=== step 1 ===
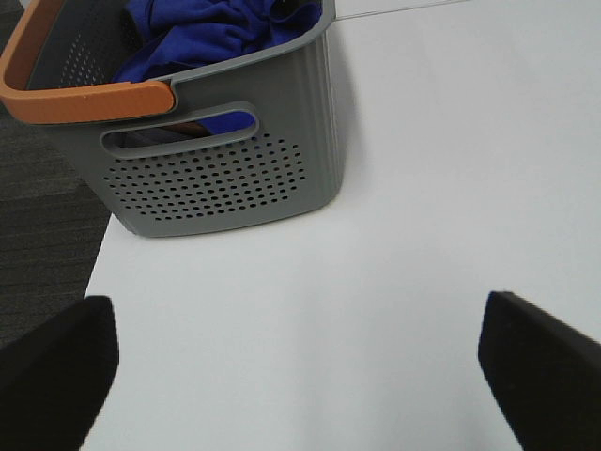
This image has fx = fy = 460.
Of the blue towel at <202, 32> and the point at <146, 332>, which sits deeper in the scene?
blue towel at <202, 32>

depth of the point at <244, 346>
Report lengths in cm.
38.5

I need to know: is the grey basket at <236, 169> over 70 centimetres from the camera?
Nope.

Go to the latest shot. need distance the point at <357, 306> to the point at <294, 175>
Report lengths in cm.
12.6

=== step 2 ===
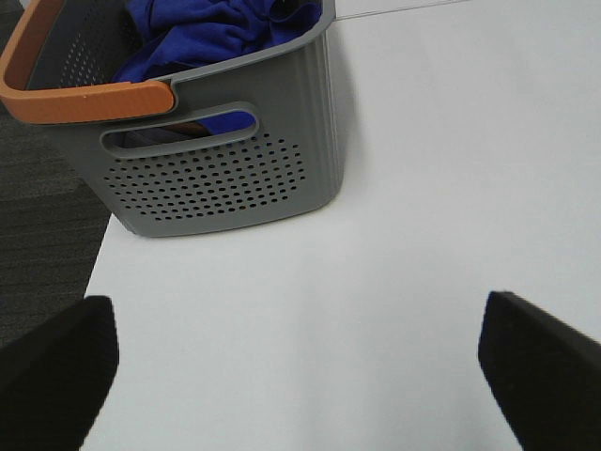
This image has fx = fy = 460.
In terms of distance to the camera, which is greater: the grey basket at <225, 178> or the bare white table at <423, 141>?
bare white table

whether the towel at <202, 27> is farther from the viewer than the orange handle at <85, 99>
Yep.

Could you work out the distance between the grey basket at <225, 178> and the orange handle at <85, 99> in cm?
12.7

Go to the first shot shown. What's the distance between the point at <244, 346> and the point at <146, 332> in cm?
9.2

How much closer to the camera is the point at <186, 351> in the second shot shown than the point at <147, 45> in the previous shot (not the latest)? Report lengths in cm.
15.4

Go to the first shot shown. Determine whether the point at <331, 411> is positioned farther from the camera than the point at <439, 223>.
Nope.

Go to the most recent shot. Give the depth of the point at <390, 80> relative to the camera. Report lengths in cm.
57.4

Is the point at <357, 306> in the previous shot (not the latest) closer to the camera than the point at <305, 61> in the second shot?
Nope.

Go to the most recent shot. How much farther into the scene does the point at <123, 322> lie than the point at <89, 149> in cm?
5.5

